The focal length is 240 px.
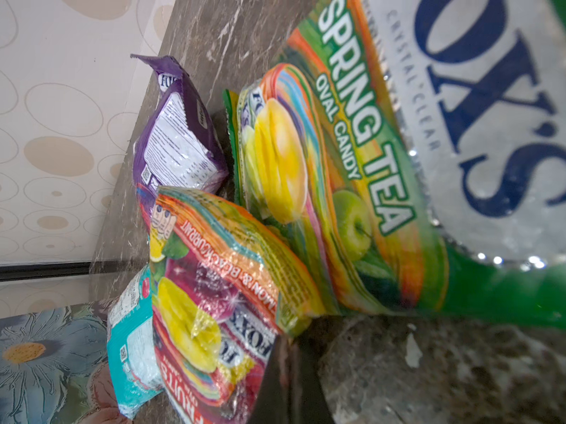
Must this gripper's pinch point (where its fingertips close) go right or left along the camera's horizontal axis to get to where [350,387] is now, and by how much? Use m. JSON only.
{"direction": "right", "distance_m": 0.027}

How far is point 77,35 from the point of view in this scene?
1.210ft

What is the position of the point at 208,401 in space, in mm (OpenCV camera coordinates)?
(-32, 77, 105)

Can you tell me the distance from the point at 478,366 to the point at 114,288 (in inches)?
22.46

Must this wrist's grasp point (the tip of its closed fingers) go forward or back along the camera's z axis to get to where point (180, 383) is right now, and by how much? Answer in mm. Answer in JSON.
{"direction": "forward", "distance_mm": 21}

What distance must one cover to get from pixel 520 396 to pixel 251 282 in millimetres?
89

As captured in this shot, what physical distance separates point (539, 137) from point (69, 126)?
0.640 meters

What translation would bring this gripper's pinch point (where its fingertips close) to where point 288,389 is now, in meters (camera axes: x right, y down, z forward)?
(-0.002, -0.002, -0.026)

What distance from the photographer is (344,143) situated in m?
0.081

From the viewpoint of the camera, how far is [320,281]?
0.316 ft

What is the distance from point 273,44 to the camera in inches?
6.55

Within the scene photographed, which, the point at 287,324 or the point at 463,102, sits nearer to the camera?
the point at 463,102

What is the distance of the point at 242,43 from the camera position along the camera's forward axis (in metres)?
0.196

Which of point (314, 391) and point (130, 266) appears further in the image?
point (130, 266)

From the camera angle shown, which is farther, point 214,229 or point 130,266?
point 130,266

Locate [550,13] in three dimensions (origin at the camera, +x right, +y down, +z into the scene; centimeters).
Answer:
(5.8, -4.0, 4.9)

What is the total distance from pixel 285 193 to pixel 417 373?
8.3cm

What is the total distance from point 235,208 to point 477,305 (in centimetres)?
9.2

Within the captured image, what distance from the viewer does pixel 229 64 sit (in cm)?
20.9

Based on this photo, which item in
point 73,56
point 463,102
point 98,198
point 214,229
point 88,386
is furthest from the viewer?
point 98,198

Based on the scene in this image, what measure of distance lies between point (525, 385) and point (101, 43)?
566 millimetres

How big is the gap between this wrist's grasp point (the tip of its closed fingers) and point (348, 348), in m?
0.031

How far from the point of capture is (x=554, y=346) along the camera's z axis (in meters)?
0.063

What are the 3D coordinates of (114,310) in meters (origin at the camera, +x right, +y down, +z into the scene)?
(-0.181, 0.098, 0.262)

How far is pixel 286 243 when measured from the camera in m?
0.110

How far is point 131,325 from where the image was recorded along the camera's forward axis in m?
0.235

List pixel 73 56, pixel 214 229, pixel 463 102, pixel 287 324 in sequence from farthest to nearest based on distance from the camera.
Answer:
1. pixel 73 56
2. pixel 214 229
3. pixel 287 324
4. pixel 463 102
